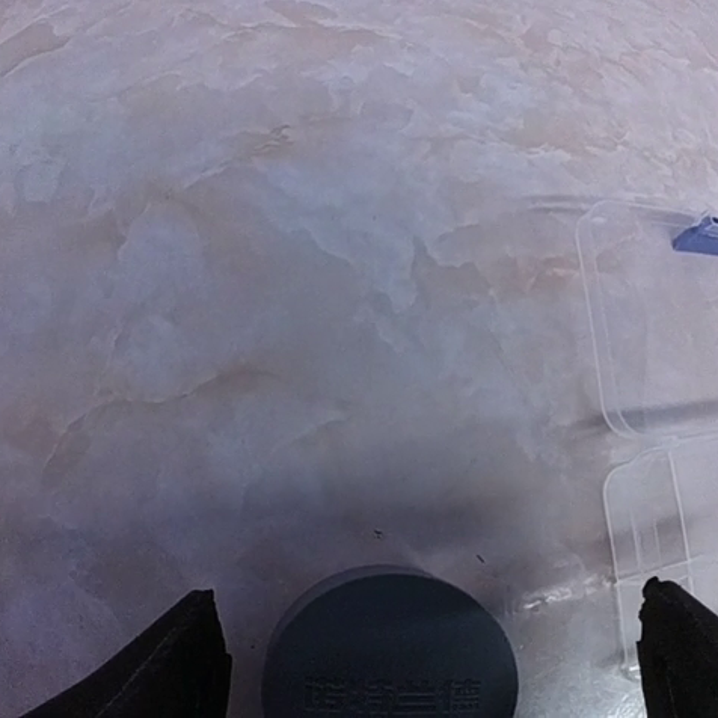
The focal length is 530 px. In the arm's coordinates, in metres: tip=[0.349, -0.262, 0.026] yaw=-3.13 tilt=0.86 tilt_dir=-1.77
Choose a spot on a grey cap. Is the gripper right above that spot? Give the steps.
Grey cap: pixel (389, 650)
Spot straight below the gripper: (431, 620)
Offset right in the image: about -0.008 m
Offset up in the image: about -0.006 m
Image right, in the arm's axes = (cos(yaw), sin(yaw)) = (cos(-3.13), sin(-3.13)) = (-1.000, -0.012)
Image up, in the arm's axes = (-sin(yaw), cos(yaw)) = (0.012, -1.000)
Move = offset right * image right + offset up * image up = -0.008 * (-1.000, -0.012) + (-0.006) * (0.012, -1.000) = (0.008, 0.006) m
Goal = tip + move = (0.349, -0.262) + (0.008, 0.006) = (0.357, -0.256) m
Distance to move = sqrt(0.008^2 + 0.006^2) = 0.010 m
Lined up (within 0.02 m)? 0.010 < 0.02, so yes
